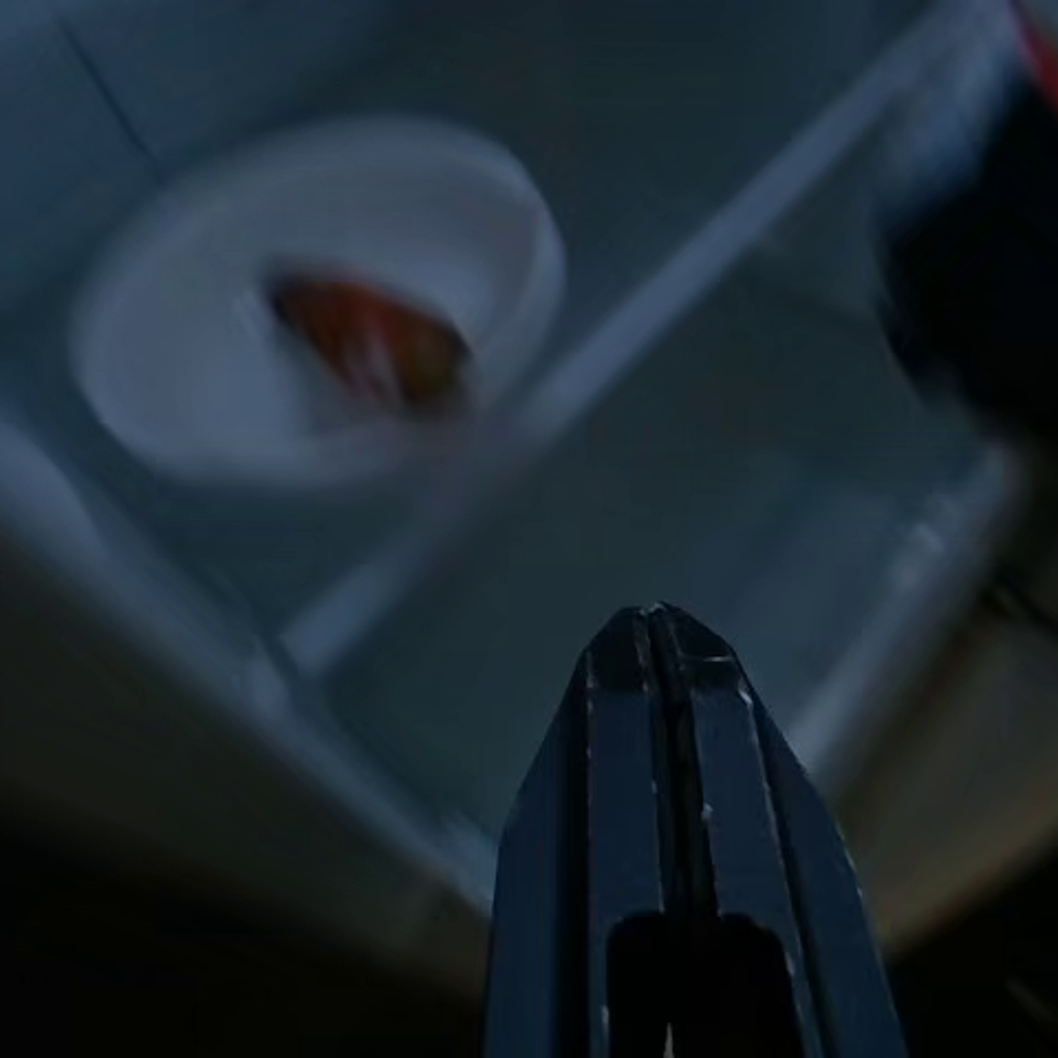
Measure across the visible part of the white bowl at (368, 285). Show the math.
Physical size: about 15.1 cm
Opposite edges: (99, 420), (541, 199)
Apparent size = sqrt((541 - 99)^2 + (420 - 199)^2) = 494 px
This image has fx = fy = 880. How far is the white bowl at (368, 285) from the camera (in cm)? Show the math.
Depth = focal length * physical size / apparent size = 880 * 15.1 / 494 = 26.9 cm
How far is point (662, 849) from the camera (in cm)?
7.0
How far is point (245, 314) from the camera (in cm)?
28.9
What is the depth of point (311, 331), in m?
0.27
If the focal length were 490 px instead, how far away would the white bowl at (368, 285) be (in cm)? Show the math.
Depth = focal length * physical size / apparent size = 490 * 15.1 / 494 = 15.0 cm
